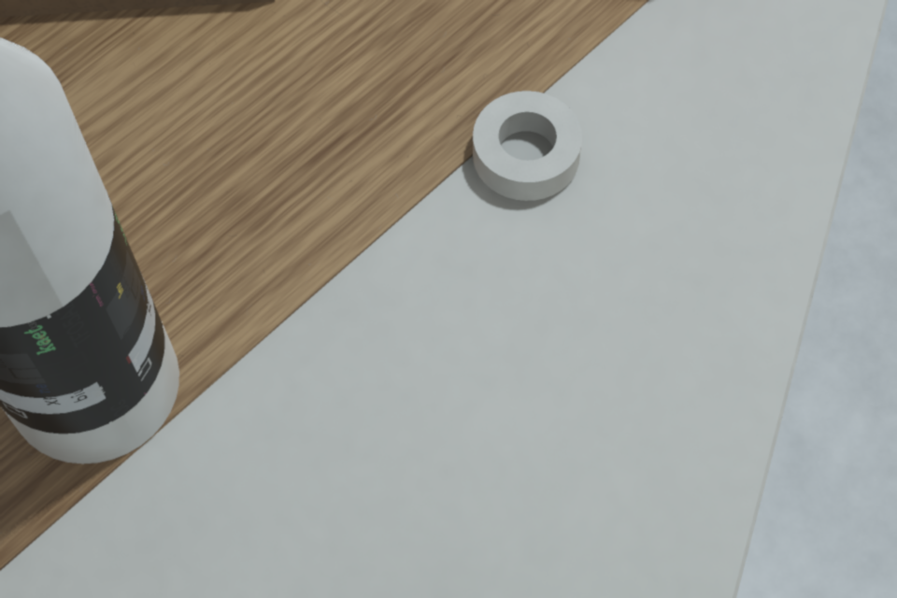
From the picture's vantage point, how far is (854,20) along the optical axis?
84.1cm

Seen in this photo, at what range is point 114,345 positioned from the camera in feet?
2.080

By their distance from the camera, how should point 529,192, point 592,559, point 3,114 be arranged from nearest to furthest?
point 3,114 → point 592,559 → point 529,192

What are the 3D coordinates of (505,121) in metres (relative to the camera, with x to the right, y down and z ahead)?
(0.031, -0.098, 0.785)

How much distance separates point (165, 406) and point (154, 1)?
0.861 ft

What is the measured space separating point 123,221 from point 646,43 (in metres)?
0.318

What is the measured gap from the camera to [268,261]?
30.22 inches

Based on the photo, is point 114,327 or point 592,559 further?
point 592,559

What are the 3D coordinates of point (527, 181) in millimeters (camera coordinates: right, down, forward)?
(43, -63, 767)

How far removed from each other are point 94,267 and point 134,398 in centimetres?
11.3

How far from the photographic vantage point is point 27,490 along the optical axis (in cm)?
70.9

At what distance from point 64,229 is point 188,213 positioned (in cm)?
23.4

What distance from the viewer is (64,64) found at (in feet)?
2.720

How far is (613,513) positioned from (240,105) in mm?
316

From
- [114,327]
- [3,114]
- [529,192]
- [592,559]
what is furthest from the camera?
[529,192]

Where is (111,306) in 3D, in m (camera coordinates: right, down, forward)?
(-0.145, 0.003, 0.614)

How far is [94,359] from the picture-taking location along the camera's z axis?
0.628 m

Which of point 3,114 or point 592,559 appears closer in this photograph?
point 3,114

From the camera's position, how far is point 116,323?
625 millimetres

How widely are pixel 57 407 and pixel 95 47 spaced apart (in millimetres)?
270

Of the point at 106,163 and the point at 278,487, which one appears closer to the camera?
the point at 278,487

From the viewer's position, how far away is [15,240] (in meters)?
0.529

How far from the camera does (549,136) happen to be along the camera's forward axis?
797mm
